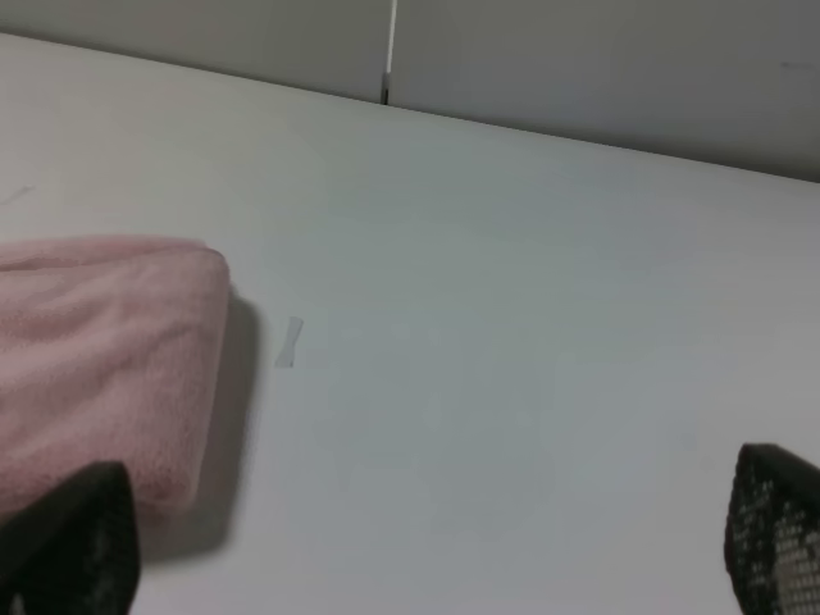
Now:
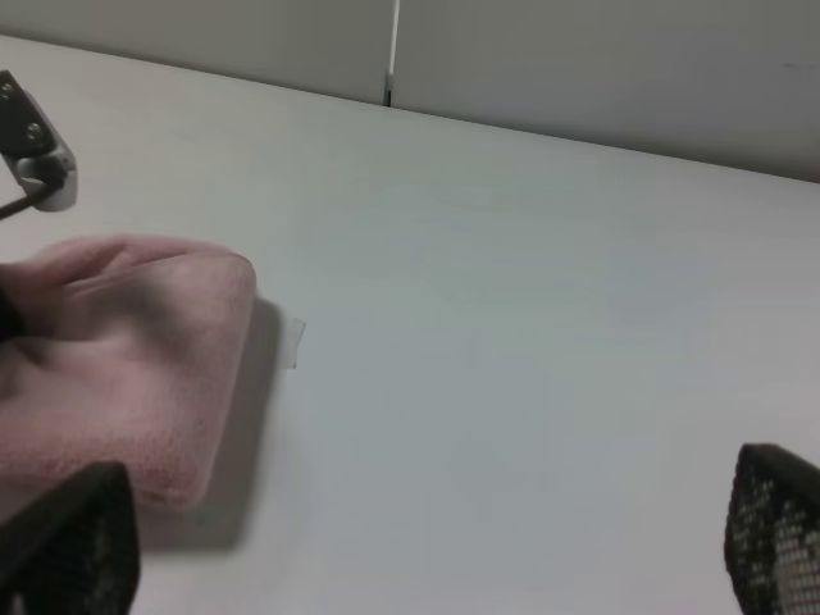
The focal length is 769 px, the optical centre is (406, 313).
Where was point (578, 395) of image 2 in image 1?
[573, 397]
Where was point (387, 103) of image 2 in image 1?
[384, 101]
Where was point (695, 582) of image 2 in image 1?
[690, 588]
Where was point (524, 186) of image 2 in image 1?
[521, 185]
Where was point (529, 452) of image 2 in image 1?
[523, 455]
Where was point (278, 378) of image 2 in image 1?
[268, 379]
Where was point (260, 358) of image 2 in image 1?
[250, 358]
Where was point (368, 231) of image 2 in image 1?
[361, 230]
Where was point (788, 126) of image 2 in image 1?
[789, 125]
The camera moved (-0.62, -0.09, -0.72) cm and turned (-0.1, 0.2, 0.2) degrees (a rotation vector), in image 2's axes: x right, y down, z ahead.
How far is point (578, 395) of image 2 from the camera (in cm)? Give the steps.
Match in image 1: (573, 397)
Lens distortion: small
With the camera's turn undone = (573, 397) rotated by (0.1, -0.2, -0.2) degrees = (570, 395)
Shift in x = 570 - 578 = -8 px, too small to triangulate
Depth by eye ≈ 45.9 cm
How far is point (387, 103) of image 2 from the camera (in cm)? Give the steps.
Match in image 1: (384, 101)
Lens distortion: small
With the camera's turn undone = (384, 101) rotated by (0.1, -0.2, -0.2) degrees = (381, 100)
Shift in x = 381 - 387 = -6 px, too small to triangulate
Depth by eye ≈ 63.5 cm
